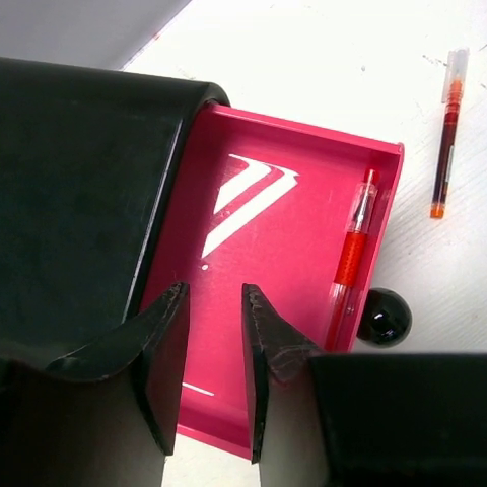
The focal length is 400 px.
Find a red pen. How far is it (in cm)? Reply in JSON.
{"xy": [365, 193], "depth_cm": 21.6}
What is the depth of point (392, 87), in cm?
34.3
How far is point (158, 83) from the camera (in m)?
0.210
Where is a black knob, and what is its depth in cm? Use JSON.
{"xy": [386, 320], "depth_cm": 19.6}
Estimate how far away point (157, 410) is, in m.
0.089
